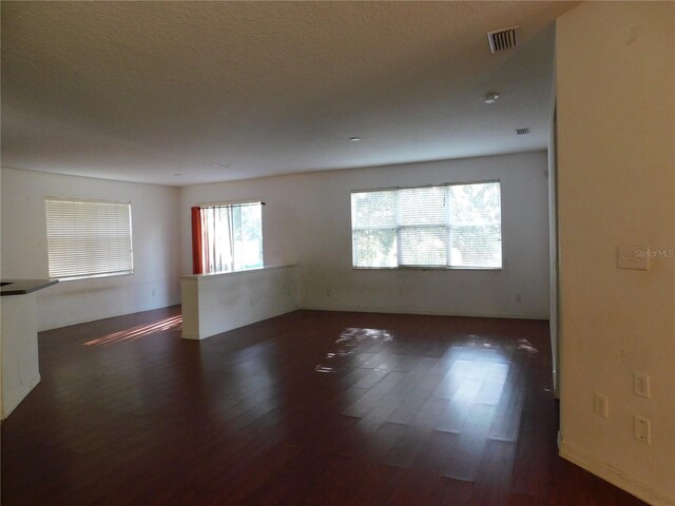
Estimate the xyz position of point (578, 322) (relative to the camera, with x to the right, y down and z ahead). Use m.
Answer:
(1.29, 0.37, 2.19)

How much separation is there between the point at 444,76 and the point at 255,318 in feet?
15.3

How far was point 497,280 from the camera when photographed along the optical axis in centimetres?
620

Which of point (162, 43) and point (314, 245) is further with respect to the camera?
point (314, 245)

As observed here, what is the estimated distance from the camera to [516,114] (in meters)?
4.08

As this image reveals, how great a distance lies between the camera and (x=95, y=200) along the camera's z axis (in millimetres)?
7094

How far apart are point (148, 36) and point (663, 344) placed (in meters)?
3.10

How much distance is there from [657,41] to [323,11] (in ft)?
5.16

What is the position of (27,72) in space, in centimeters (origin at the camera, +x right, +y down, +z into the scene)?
(-210, -123, 277)

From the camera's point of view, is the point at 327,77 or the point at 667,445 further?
the point at 327,77

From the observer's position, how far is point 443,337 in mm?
5105

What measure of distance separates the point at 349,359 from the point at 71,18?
357 centimetres

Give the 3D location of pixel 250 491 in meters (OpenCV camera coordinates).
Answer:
(-0.44, 1.22, 2.09)

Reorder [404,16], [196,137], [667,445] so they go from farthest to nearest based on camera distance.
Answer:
[196,137]
[404,16]
[667,445]

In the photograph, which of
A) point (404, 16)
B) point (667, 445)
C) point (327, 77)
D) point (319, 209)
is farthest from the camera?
point (319, 209)

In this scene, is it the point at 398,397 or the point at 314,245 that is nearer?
the point at 398,397

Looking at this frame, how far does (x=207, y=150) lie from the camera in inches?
208

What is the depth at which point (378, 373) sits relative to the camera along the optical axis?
3.87 m

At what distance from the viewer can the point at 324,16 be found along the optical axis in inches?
86.0

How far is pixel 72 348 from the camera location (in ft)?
17.0

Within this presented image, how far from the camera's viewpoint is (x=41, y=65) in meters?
2.68

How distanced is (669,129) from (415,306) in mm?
5144

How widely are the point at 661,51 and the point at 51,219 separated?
298 inches
